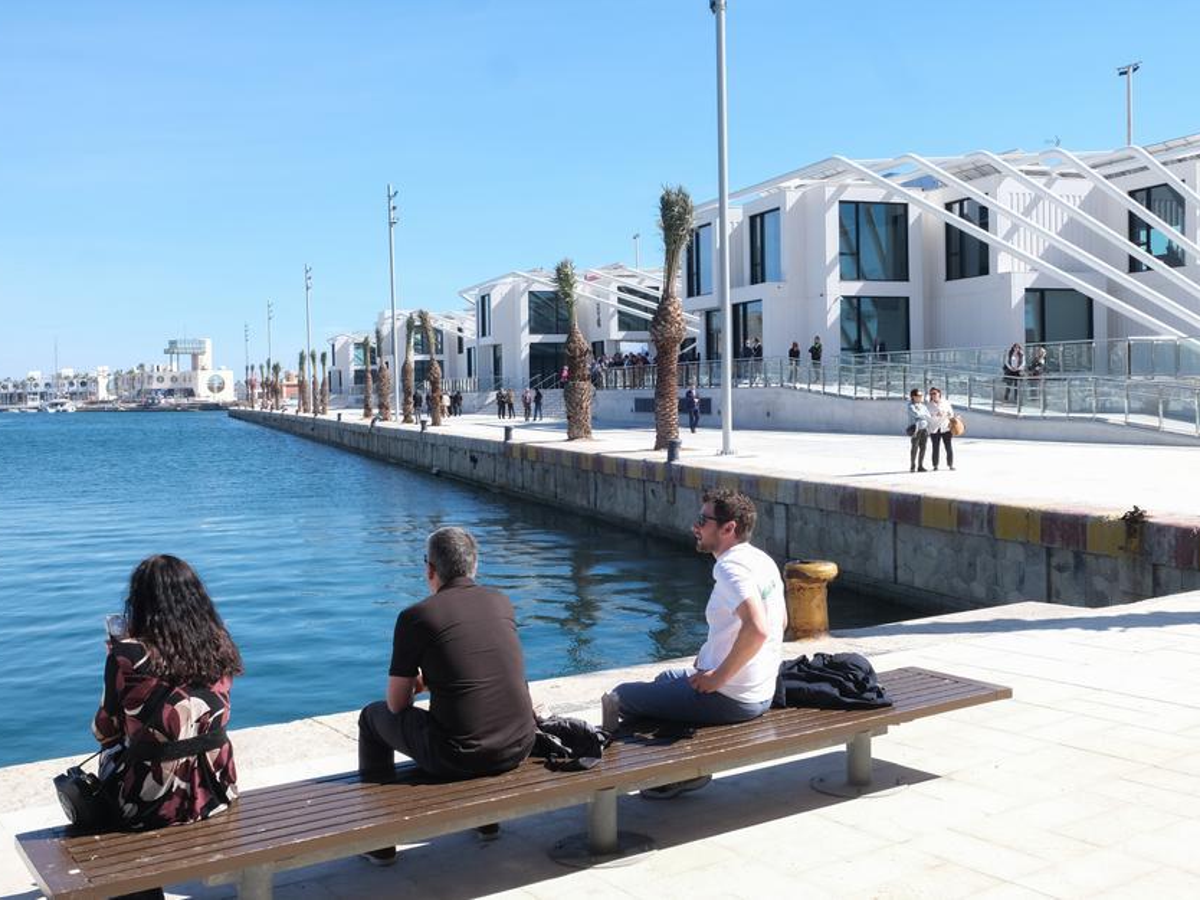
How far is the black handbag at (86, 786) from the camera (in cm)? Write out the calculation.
Edge pixels: (92, 753), (92, 832)
Real size ≈ 24.4 cm
Apparent size = 832 - 753 = 79 px
Focal length ≈ 1260 px
Depth = focal length · real size / apparent size = 1260 · 24.4 / 79 = 389.2 cm
